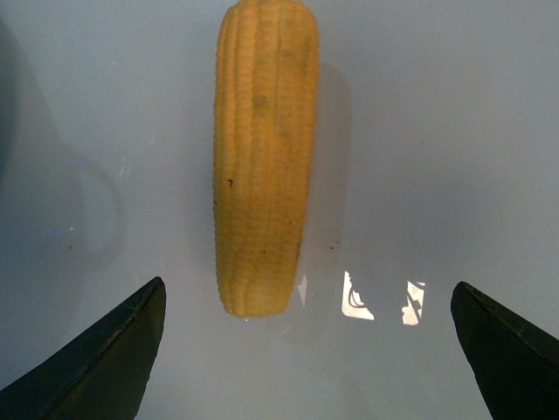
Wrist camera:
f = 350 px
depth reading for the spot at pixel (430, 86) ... 185 mm
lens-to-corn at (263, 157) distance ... 151 mm
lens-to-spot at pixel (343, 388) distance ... 204 mm
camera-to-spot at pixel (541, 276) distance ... 180 mm
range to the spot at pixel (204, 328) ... 218 mm
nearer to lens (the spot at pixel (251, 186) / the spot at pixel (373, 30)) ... the spot at pixel (251, 186)
